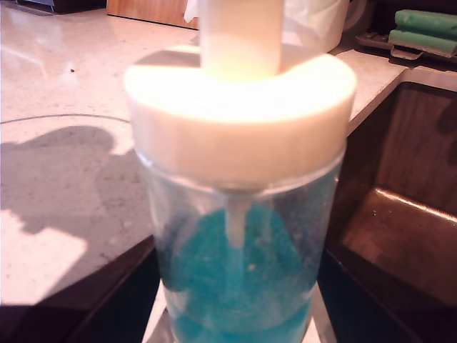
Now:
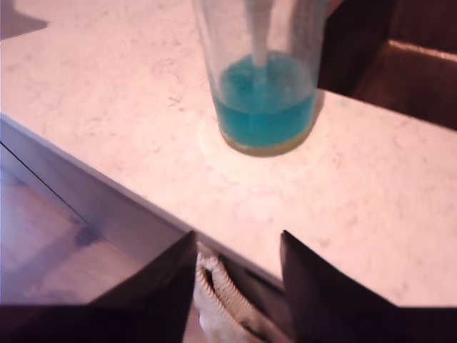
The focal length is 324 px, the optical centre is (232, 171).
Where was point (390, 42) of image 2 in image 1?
[377, 191]
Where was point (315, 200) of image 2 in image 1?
out of view
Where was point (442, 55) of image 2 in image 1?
[432, 212]
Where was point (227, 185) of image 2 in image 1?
out of view
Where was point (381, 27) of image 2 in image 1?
[368, 177]
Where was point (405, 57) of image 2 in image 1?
[394, 209]
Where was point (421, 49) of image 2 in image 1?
[410, 203]
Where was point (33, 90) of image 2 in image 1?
out of view
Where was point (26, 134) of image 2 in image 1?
out of view
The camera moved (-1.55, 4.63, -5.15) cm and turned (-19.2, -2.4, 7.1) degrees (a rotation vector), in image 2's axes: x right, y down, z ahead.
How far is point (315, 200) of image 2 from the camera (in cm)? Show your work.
Match in image 1: out of view, so can't triangulate
Depth: about 17.8 cm
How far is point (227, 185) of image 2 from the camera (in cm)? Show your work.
Match in image 1: out of view, so can't triangulate
Depth: about 19.0 cm
